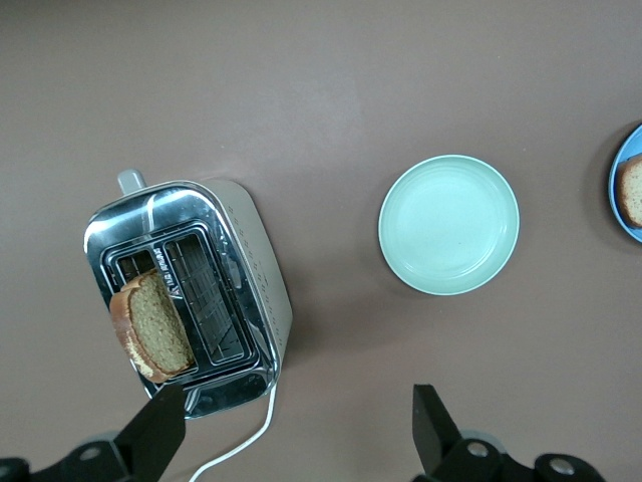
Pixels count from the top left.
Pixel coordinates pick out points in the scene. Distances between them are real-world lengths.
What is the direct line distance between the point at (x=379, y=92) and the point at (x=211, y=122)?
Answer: Around 9.3 in
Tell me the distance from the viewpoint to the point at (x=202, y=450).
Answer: Around 24.9 in
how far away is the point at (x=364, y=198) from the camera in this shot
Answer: Around 22.0 in
